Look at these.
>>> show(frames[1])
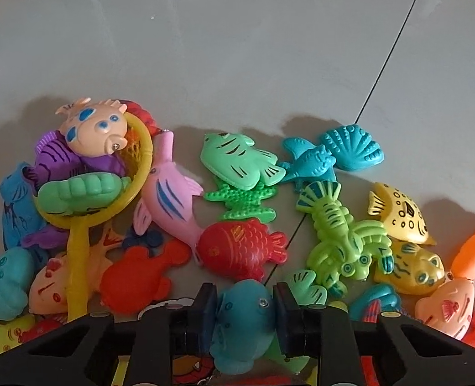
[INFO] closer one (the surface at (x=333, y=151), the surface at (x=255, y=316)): surface at (x=255, y=316)
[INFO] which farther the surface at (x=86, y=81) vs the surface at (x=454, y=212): surface at (x=86, y=81)
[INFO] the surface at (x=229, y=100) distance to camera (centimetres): 24
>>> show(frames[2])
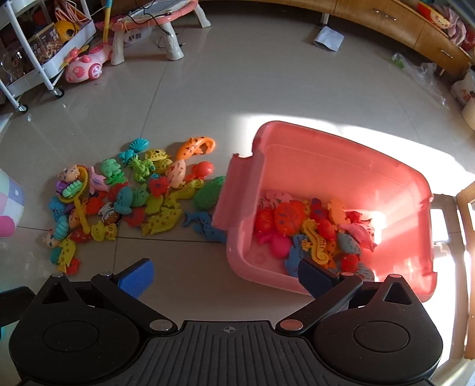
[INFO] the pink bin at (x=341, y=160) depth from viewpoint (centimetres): 27
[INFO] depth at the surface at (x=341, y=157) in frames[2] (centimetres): 27
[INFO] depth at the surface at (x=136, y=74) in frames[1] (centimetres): 26
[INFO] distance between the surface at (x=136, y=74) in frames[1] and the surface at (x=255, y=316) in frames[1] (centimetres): 22
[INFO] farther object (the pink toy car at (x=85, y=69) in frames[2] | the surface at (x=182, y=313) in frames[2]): pink toy car at (x=85, y=69) in frames[2]
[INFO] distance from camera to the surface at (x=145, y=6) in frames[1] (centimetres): 31
